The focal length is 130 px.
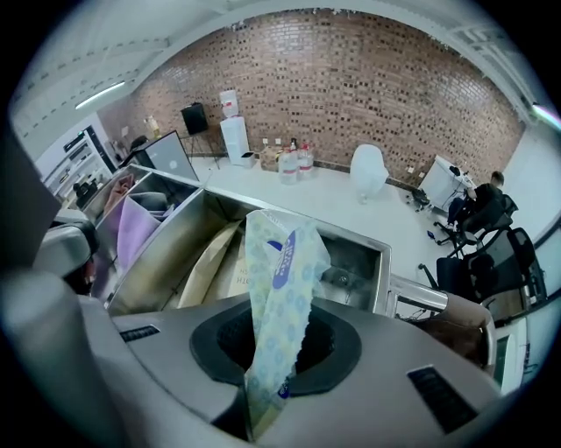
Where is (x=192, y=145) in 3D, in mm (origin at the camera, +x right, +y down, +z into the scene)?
(-2889, -2890, 3753)

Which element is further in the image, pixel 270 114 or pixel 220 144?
pixel 220 144

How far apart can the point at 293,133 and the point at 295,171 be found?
112.8cm

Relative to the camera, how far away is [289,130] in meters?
2.652

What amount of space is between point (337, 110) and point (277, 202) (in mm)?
2284

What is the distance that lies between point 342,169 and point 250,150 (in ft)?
8.308

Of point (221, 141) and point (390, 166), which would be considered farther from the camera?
point (221, 141)

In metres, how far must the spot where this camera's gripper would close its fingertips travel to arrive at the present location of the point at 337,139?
3.402

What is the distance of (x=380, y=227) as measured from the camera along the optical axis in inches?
79.51

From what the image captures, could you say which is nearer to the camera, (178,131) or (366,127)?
(366,127)

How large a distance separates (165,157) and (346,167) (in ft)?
11.862

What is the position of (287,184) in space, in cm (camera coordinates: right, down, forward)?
(26.1, -91.6, 268.4)

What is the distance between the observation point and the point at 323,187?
2.640 m

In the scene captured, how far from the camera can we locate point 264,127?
275.3cm

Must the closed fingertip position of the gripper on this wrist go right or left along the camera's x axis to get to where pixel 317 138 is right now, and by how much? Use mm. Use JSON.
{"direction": "right", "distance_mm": 992}

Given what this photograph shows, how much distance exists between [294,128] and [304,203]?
1838mm

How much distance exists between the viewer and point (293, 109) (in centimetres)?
225.4

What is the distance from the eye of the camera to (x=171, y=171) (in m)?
1.487

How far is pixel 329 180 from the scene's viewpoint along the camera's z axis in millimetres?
2770

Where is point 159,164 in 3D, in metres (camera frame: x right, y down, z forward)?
(-1.486, -0.815, 1.292)

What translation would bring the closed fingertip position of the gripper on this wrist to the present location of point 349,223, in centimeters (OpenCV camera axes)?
(130.7, -12.2, 200.2)

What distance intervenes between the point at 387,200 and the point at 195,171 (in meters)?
5.066

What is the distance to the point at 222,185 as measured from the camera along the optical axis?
9.487ft

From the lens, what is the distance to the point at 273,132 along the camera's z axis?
280.7 centimetres
